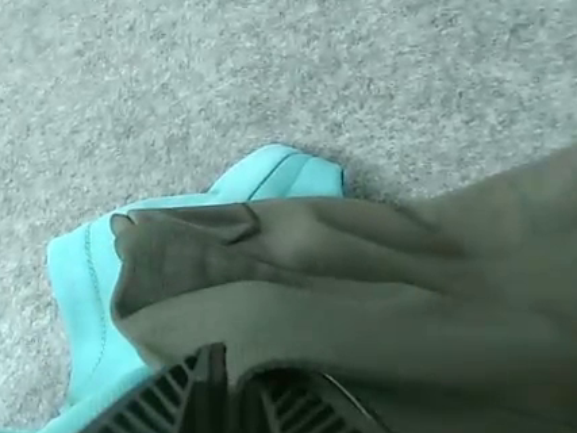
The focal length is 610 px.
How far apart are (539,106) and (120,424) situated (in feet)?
0.620

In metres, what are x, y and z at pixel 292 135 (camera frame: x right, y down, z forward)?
(0.002, -0.034, 0.260)

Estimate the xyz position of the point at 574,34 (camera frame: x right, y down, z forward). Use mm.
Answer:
(103, -65, 231)

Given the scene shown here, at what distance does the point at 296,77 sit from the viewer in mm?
270

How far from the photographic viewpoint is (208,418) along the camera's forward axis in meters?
0.116

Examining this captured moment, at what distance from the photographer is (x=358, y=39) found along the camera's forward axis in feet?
0.866

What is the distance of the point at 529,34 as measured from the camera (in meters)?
0.238

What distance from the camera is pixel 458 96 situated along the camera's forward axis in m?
0.240

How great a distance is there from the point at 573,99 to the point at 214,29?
0.162 meters

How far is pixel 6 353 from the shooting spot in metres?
0.281

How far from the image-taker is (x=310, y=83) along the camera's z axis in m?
0.267

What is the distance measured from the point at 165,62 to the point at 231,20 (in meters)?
0.038

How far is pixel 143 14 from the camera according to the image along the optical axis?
320mm

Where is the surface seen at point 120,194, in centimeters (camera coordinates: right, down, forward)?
(-7.8, -1.0, 28.4)

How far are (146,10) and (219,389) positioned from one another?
0.254m

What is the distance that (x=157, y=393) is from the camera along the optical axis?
0.110 meters
